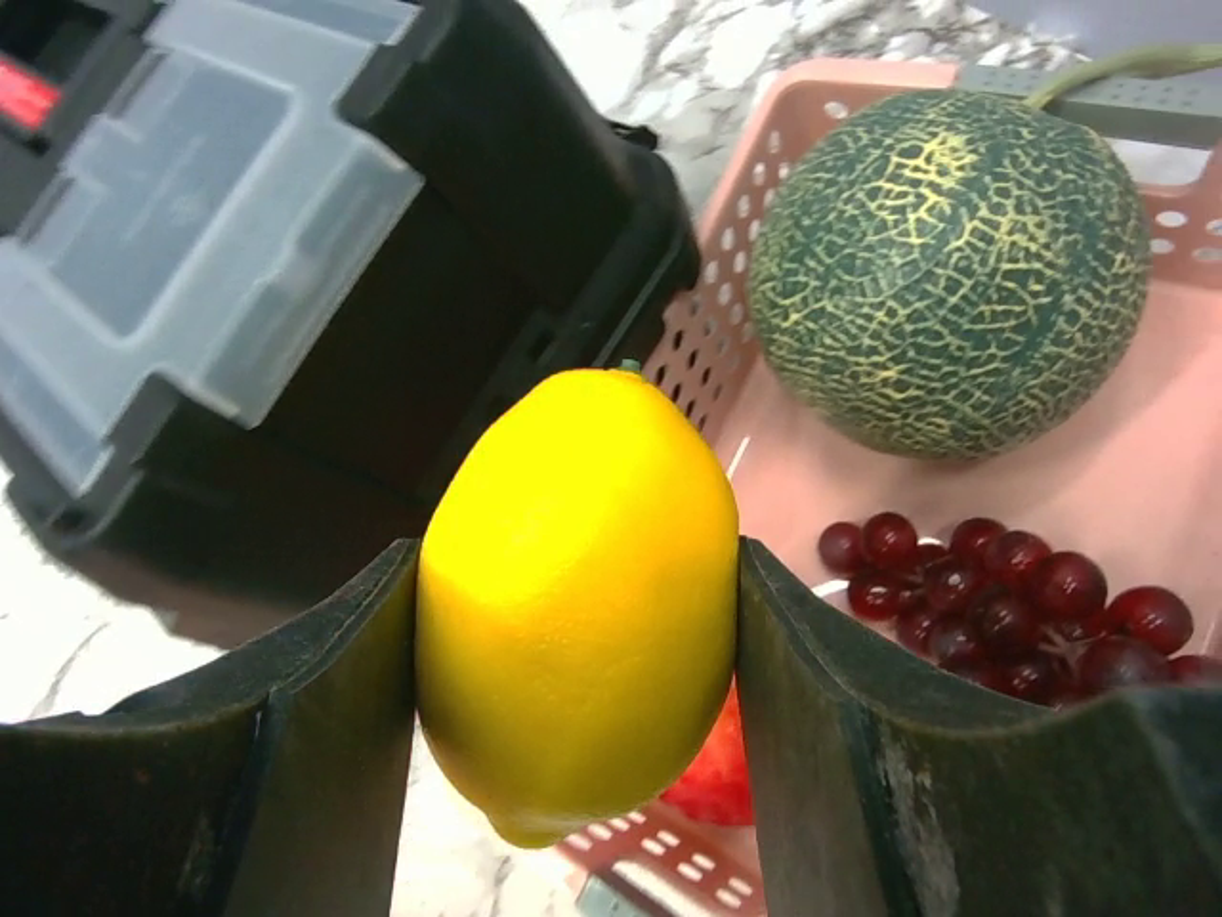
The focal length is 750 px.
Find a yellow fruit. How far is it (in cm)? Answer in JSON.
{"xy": [579, 581], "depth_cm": 11.2}
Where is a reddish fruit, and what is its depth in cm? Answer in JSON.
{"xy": [1148, 612], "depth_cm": 20.5}
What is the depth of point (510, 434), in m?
0.130
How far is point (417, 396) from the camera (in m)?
0.204
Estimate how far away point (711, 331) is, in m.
0.285
